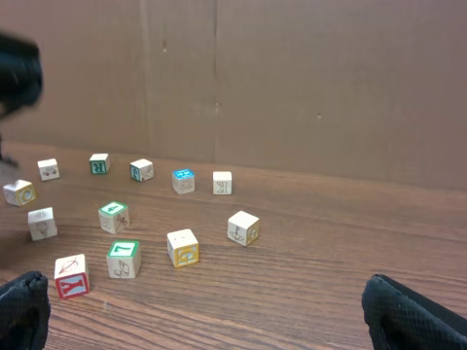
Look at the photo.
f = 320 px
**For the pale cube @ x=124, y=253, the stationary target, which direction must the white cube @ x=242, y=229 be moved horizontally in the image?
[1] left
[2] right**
1

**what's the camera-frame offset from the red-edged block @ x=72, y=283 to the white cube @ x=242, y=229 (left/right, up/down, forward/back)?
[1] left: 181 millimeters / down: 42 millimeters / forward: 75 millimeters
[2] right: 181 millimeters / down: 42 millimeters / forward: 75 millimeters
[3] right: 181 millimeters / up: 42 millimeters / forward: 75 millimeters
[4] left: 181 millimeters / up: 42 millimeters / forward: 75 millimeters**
3

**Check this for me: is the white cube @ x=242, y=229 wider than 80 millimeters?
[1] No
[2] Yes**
1

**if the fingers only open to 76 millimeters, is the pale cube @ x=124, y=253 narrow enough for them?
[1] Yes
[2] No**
1

